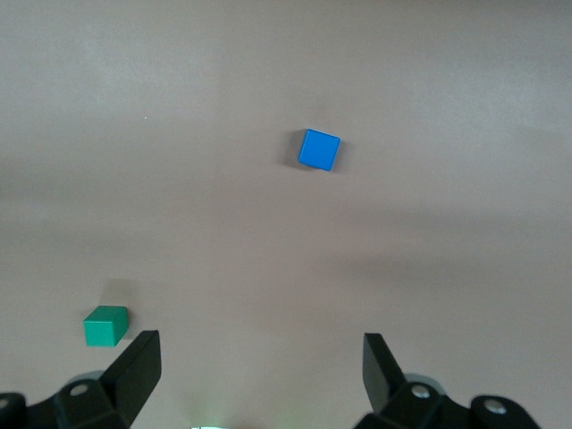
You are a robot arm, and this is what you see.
[INFO] the blue block at (318, 149) grasp width: 4.9 cm
[INFO] distance from camera to the blue block at (318, 149): 49.7 cm
